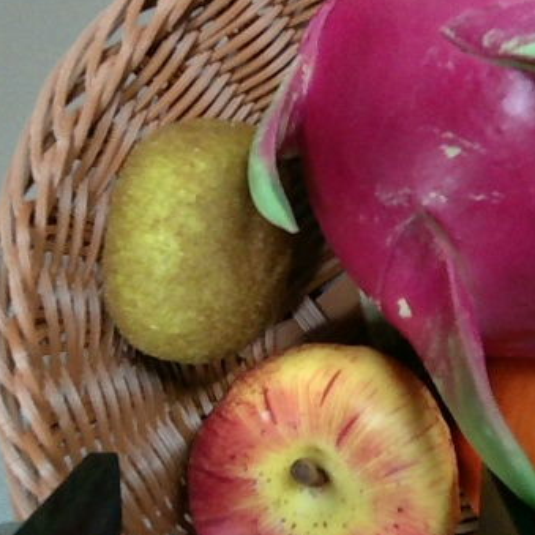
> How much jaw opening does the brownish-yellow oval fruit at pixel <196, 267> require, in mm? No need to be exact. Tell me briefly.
49 mm wide.
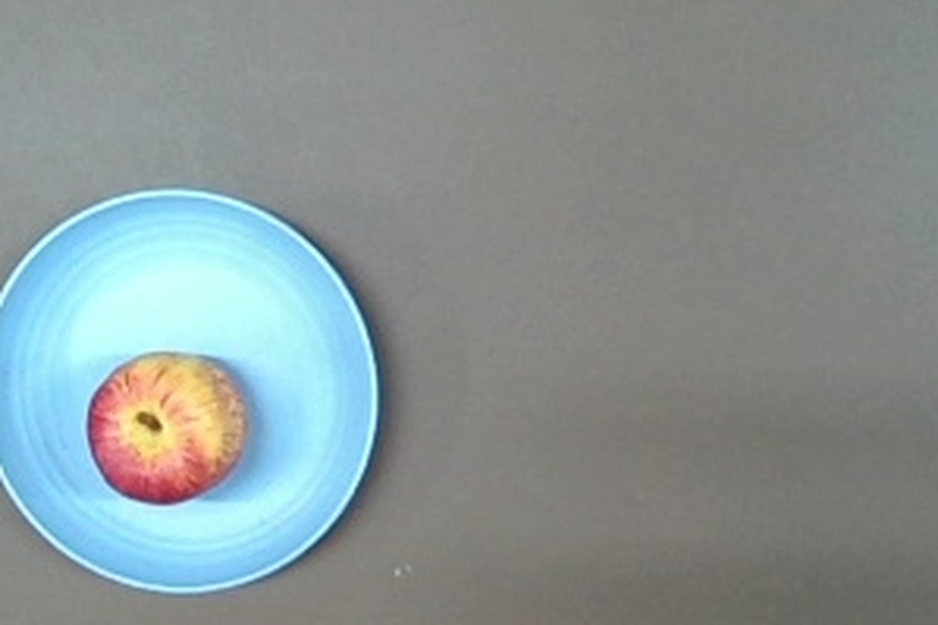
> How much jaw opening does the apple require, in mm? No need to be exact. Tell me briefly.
73 mm wide.
